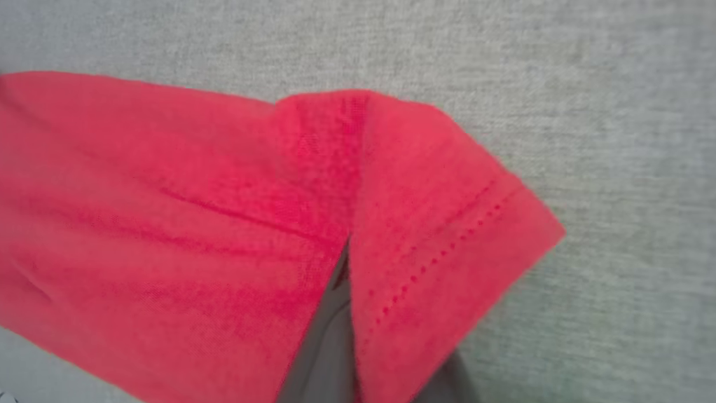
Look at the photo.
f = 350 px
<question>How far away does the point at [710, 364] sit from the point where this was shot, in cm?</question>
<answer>7.7 centimetres</answer>
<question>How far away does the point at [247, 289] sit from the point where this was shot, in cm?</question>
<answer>12.5 centimetres</answer>
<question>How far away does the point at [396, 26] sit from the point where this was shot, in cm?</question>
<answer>10.9 centimetres</answer>
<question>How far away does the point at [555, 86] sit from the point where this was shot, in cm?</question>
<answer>9.2 centimetres</answer>
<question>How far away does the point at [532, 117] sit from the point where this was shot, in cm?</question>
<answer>9.4 centimetres</answer>
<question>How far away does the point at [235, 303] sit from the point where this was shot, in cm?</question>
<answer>12.8 centimetres</answer>
